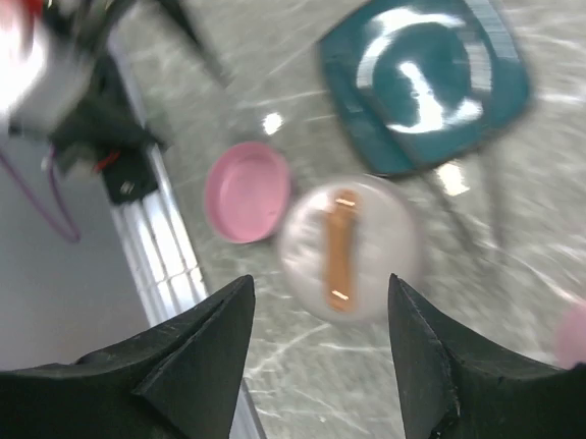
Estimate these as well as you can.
The teal plate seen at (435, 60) is at a depth of 0.401 m.
The lateral move that lines the hand up with the teal plate is 0.105 m to the right.
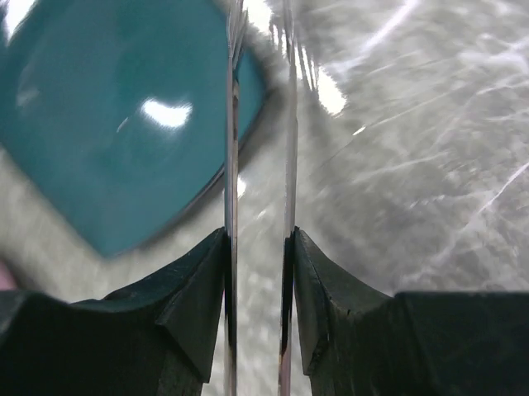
The teal plate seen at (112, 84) is at a depth of 0.212 m.
The lateral move that lines the hand up with the teal plate is 0.099 m to the left.
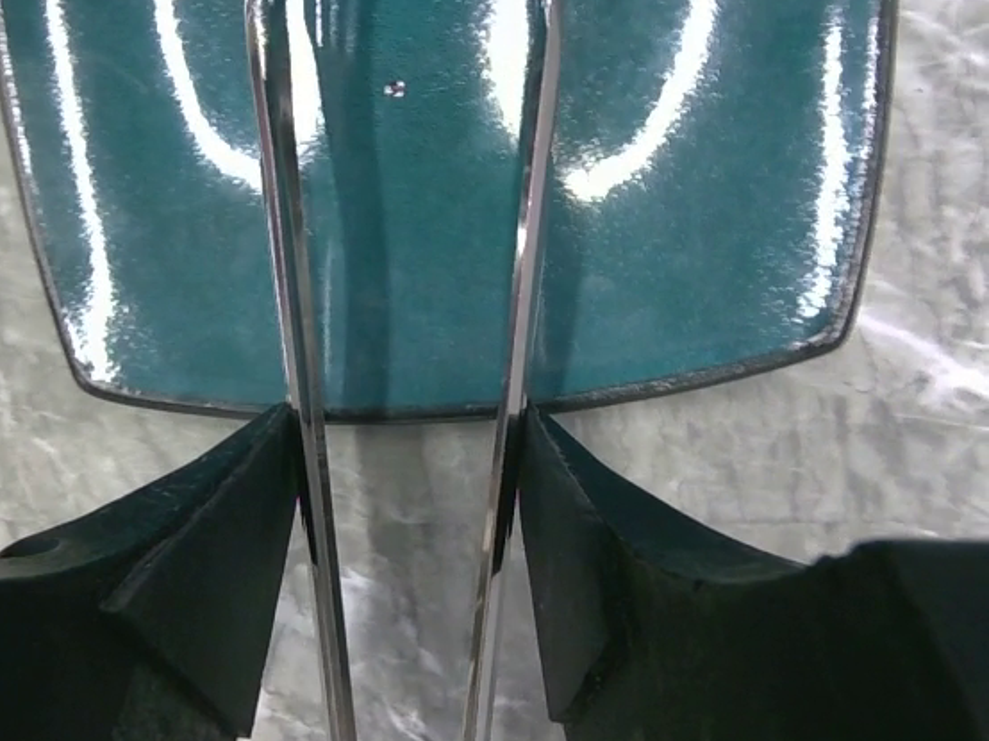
The teal plate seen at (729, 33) is at a depth of 0.139 m.
The lateral move that lines the hand up with the teal plate is 0.065 m to the right.
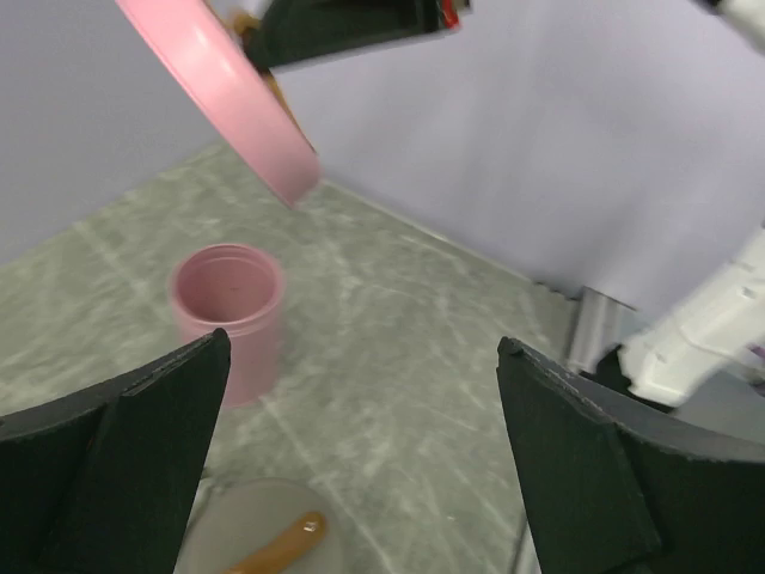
The pink lid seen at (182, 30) is at a depth of 0.156 m.
The lateral move that lines the hand up with the pink cylinder seen at (227, 287) is 0.170 m to the left.
